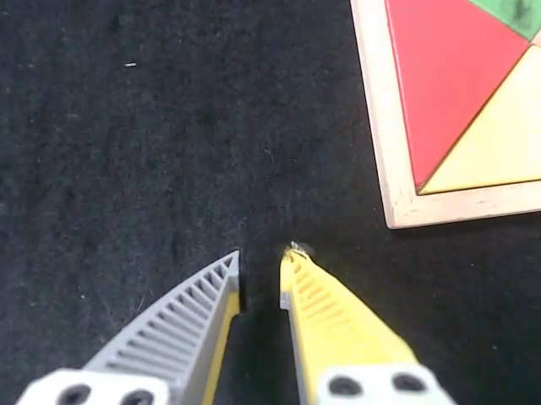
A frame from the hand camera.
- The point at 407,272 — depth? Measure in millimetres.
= 134
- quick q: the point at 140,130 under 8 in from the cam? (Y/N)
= Y
